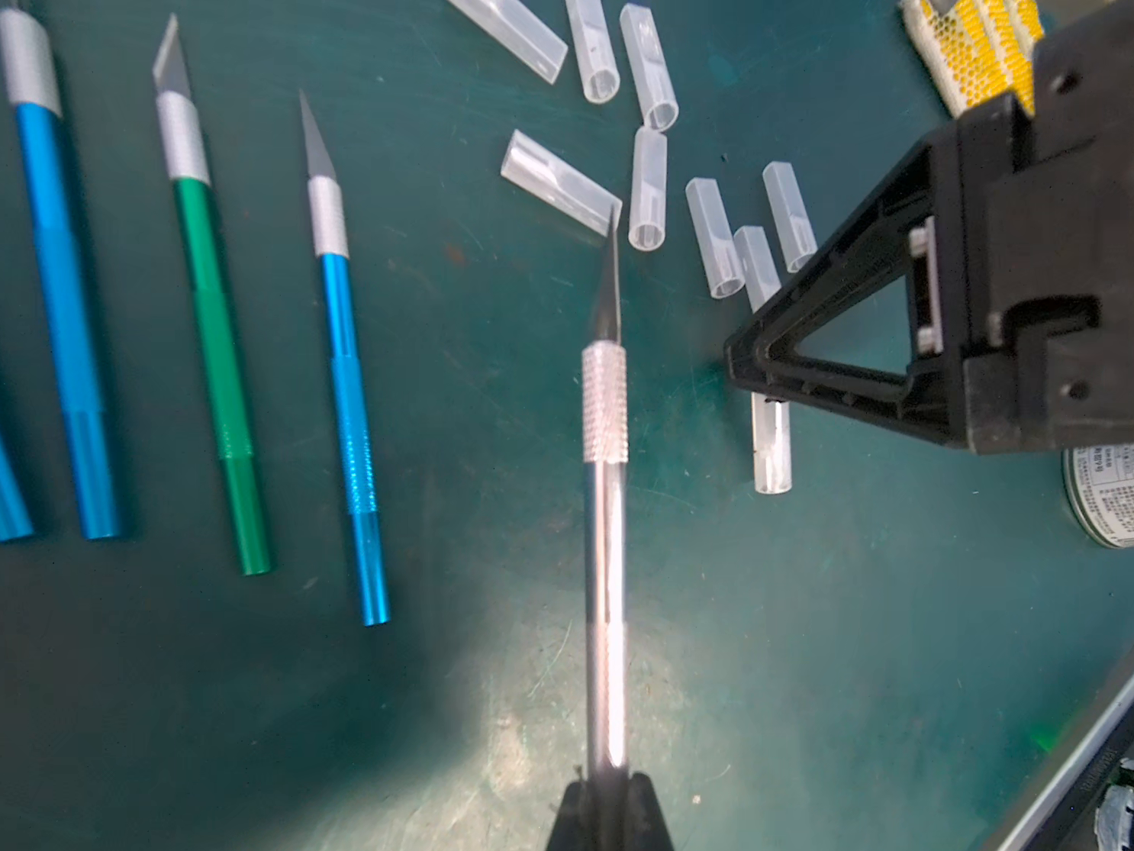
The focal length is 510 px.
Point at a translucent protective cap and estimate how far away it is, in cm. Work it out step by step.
Position in the image: (648, 176)
Edge pixels: (645, 251), (653, 130)
Apparent span = √((653 − 645)² + (251 − 130)²) = 121 px
Real span ≈ 4.1 cm
Distance from the camera = focal length × real span / apparent span = 510 × 4.1 / 121 = 17.3 cm
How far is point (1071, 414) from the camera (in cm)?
10.0
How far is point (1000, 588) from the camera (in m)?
0.241
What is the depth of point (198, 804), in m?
0.120
